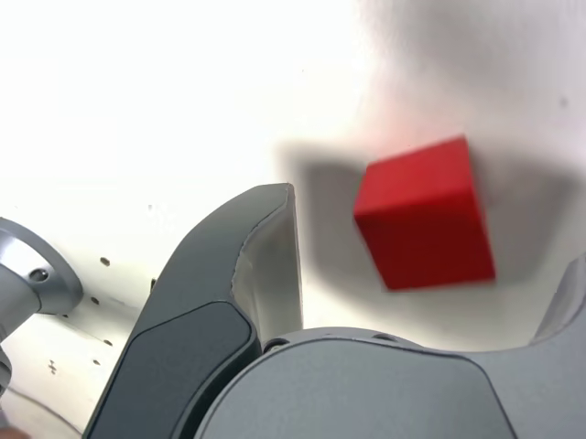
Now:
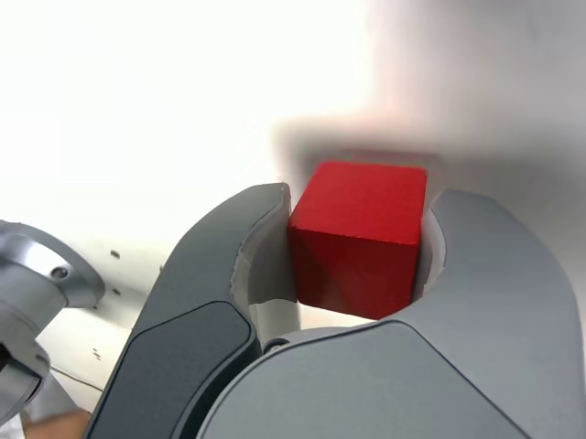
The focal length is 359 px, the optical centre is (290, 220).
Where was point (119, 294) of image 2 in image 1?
[97, 302]
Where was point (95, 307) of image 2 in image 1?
[66, 315]
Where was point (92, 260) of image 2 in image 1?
[75, 264]
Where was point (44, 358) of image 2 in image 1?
[7, 366]
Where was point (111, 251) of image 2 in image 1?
[101, 258]
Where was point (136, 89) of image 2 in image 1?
[172, 98]
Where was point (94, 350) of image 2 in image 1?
[51, 362]
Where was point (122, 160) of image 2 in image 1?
[137, 165]
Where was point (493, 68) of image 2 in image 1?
[525, 125]
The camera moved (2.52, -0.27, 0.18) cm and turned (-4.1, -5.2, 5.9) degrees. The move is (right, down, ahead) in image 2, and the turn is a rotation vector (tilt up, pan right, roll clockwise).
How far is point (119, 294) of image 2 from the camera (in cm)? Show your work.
Same point in image 1: (97, 302)
Lens distortion: small
Corrected for the turn = (97, 302) rotated by (4.1, 5.2, -5.9) degrees = (147, 289)
Parallax in x = 147 - 119 = 28 px
Pixels from centre = 147 - 290 = -143 px
Depth = (focal length * move right - pixels from centre * move ahead) / parallax = (359 * 2.52 - (-143) * 0.18) / 28 = (904.68 - (-25.74)) / 28 = 930.42 / 28 = 33.2 cm
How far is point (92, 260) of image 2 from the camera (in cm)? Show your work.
Same point in image 1: (75, 264)
Lens distortion: small
Corrected for the turn = (75, 264) rotated by (4.1, 5.2, -5.9) degrees = (122, 256)
Parallax in x = 122 - 92 = 30 px
Pixels from centre = 122 - 290 = -168 px
Depth = (focal length * move right - pixels from centre * move ahead) / parallax = (359 * 2.52 - (-168) * 0.18) / 30 = (904.68 - (-30.24)) / 30 = 934.92 / 30 = 31.2 cm
